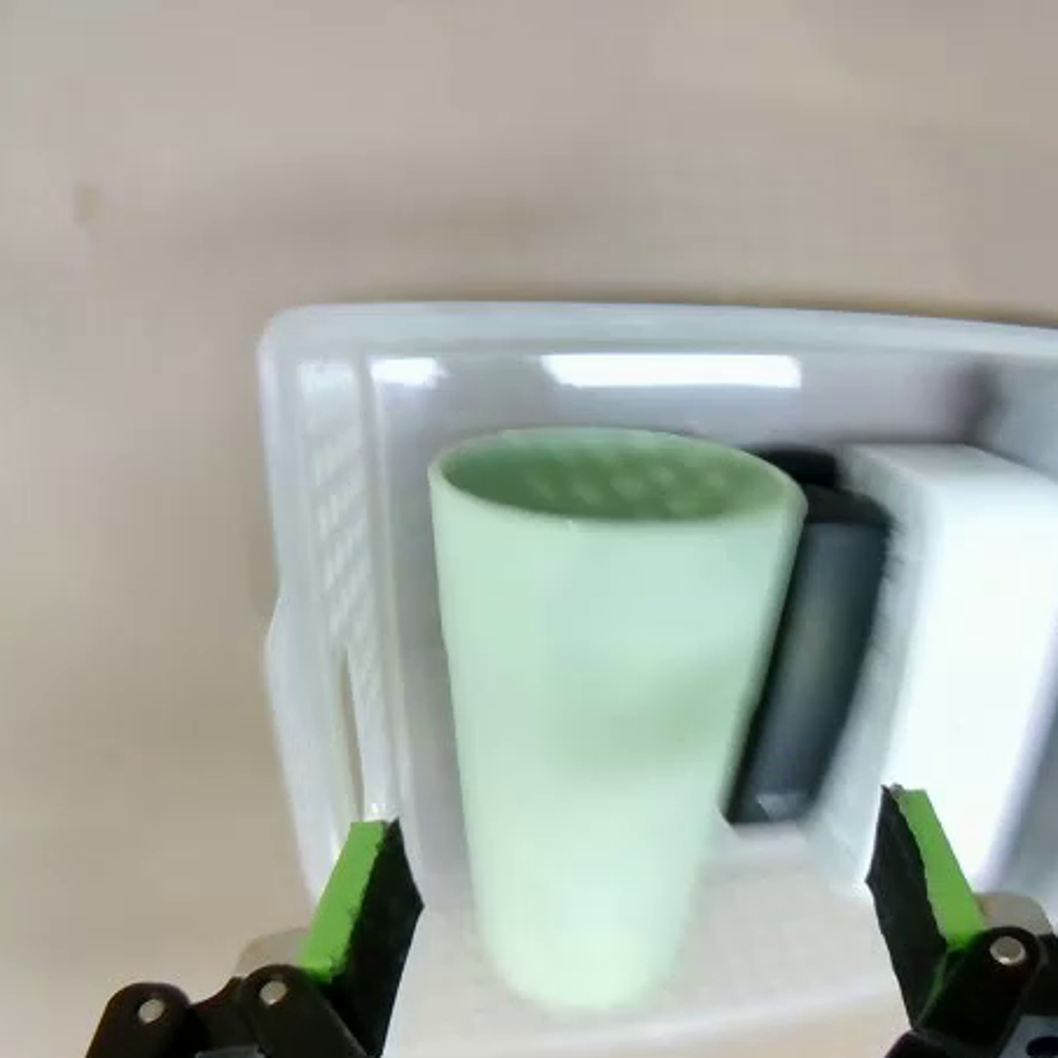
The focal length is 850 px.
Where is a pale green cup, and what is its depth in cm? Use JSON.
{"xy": [610, 559], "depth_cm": 16.6}
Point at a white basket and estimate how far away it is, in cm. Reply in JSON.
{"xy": [372, 391], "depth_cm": 23.2}
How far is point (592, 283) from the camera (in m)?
0.23
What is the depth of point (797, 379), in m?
0.25
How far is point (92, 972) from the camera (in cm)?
29.3
